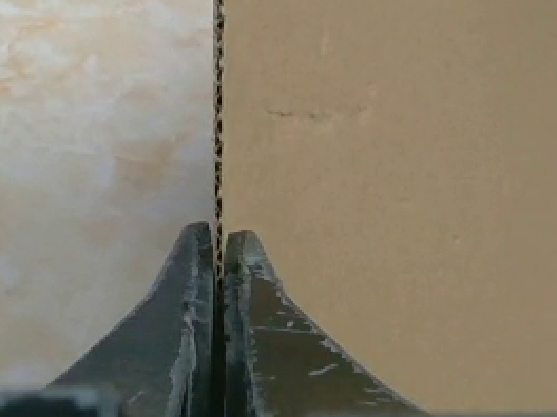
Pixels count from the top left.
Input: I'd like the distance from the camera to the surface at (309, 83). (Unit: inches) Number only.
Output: 8.4
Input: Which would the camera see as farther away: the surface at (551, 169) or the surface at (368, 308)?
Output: surface at (551, 169)
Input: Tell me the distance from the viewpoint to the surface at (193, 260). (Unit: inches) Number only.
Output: 5.1
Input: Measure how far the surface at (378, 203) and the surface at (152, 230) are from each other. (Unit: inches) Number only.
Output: 8.0
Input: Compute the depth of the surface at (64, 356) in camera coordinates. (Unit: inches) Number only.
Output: 13.4
